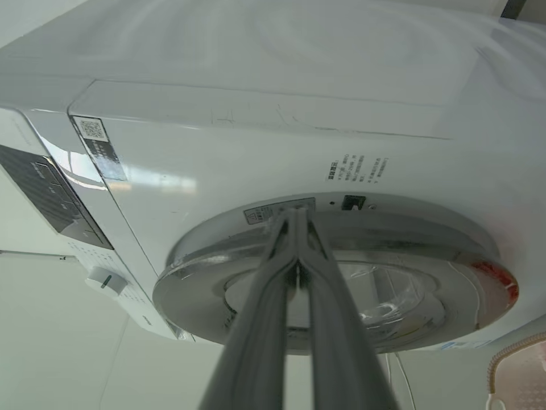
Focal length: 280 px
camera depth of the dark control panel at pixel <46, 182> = 28cm
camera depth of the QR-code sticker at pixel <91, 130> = 22cm
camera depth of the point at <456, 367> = 77cm
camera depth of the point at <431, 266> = 25cm
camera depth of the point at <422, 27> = 48cm
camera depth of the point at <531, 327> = 49cm
